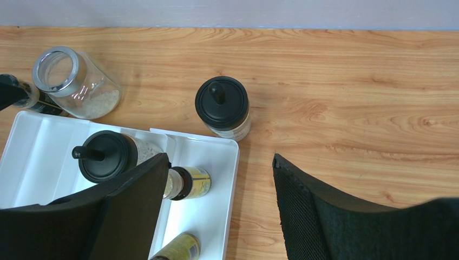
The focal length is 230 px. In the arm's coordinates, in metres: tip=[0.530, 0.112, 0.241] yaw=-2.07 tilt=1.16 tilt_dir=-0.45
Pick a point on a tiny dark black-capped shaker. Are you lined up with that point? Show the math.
Tiny dark black-capped shaker: pixel (222, 105)
Spot straight below the gripper: (240, 180)
Gap right in the image: about -0.012 m
Gap up in the image: about 0.076 m
Image right, in the arm's axes = (cos(yaw), sin(yaw)) = (cos(-2.07), sin(-2.07)) = (-0.479, -0.878)
Image up, in the arm's axes = (-sin(yaw), cos(yaw)) = (0.878, -0.479)
Move = gap right * image right + gap up * image up = -0.012 * (-0.479, -0.878) + 0.076 * (0.878, -0.479) = (0.072, -0.026) m
Goal = tip + move = (0.530, 0.112) + (0.072, -0.026) = (0.602, 0.086) m
Length of the move = sqrt(0.072^2 + (-0.026)^2) = 0.077 m
Lined up (within 0.02 m)? 0.077 >= 0.02, so no
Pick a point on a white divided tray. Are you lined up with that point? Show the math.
White divided tray: pixel (42, 177)
Spot straight below the gripper: (240, 180)
Gap right in the image: about -0.335 m
Gap up in the image: about 0.008 m
Image right, in the arm's axes = (cos(yaw), sin(yaw)) = (cos(-2.07), sin(-2.07)) = (-0.479, -0.878)
Image up, in the arm's axes = (-sin(yaw), cos(yaw)) = (0.878, -0.479)
Move = gap right * image right + gap up * image up = -0.335 * (-0.479, -0.878) + 0.008 * (0.878, -0.479) = (0.167, 0.290) m
Goal = tip + move = (0.530, 0.112) + (0.167, 0.290) = (0.697, 0.402) m
Length of the move = sqrt(0.167^2 + 0.290^2) = 0.335 m
Lined up (within 0.02 m)? 0.335 >= 0.02, so no
